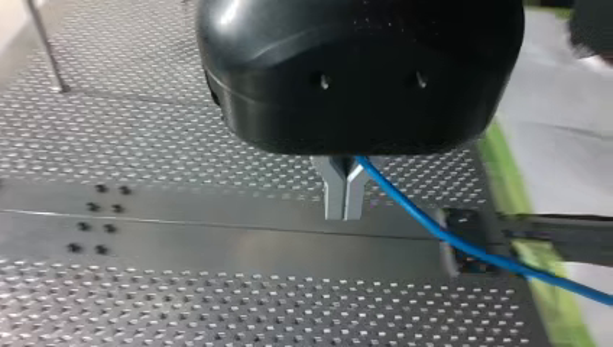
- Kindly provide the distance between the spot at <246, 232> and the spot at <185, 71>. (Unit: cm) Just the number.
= 35.1
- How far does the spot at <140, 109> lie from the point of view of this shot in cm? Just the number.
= 67.2
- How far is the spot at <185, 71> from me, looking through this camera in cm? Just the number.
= 74.6
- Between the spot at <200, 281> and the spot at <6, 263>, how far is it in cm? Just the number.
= 21.0
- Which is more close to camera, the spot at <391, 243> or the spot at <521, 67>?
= spot at <391, 243>
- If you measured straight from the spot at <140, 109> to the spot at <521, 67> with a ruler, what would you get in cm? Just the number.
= 72.7
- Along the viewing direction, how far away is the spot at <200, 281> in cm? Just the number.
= 49.1
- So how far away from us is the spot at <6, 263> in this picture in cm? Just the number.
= 47.9
